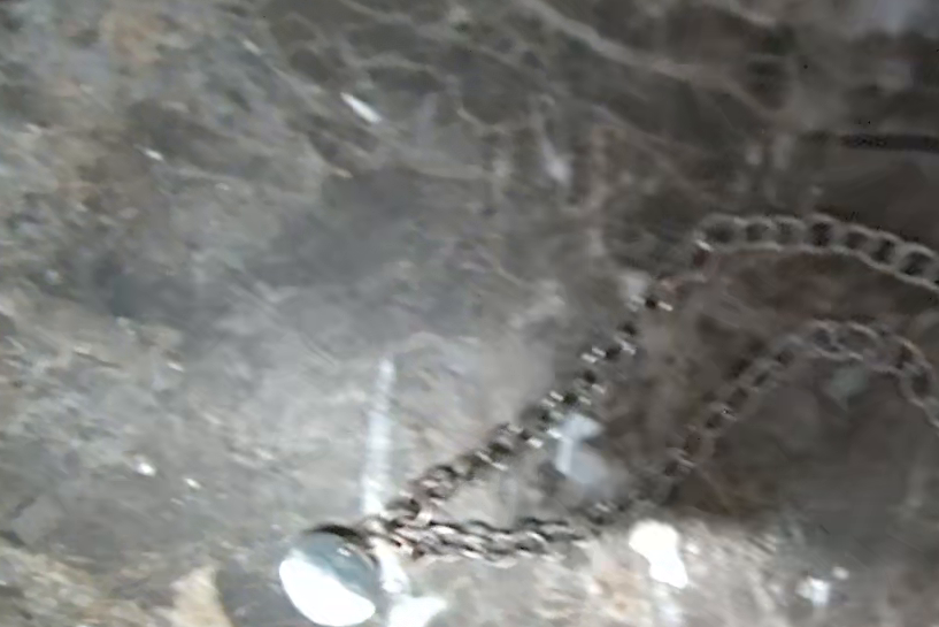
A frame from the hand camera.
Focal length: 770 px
**Question:** How wide is the small round pendant where the fingers would close on it (centimetres)?
**Answer:** Approximately 1.9cm.

**Question:** Let me know the depth of the small round pendant. In centimetres, please.
**Answer:** Approximately 14.2cm.

